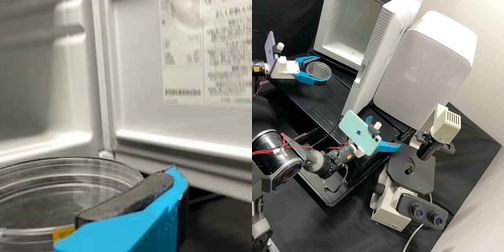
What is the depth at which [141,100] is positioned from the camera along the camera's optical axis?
402 mm

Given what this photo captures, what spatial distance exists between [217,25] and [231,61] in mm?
34

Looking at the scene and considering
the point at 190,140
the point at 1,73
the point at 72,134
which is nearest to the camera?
the point at 190,140

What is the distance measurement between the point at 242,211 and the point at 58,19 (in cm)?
33.2

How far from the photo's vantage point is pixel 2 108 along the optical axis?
0.61 meters

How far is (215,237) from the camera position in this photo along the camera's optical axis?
315mm

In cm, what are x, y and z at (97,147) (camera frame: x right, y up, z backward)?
(-3.8, -3.0, -48.3)

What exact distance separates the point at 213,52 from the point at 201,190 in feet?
0.67

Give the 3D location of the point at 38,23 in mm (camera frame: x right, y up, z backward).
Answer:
(-119, 140, -507)

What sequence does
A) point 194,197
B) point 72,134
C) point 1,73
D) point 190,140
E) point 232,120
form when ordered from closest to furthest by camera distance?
point 232,120, point 190,140, point 194,197, point 72,134, point 1,73

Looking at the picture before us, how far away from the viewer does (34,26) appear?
1.691 ft

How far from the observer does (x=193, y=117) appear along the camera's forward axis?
338 millimetres

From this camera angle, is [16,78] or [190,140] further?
[16,78]

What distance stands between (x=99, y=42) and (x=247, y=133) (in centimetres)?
23.6

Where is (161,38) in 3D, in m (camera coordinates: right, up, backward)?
(0.036, 0.088, -0.357)

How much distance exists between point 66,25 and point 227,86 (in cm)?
25.6

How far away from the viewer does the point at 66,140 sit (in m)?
0.47

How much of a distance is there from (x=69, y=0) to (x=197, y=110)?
235 mm

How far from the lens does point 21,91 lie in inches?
22.34

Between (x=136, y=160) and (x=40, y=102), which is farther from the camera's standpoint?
(x=40, y=102)

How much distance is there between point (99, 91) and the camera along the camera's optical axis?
1.539 feet

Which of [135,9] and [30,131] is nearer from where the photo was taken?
[135,9]

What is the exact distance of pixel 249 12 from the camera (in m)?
0.27
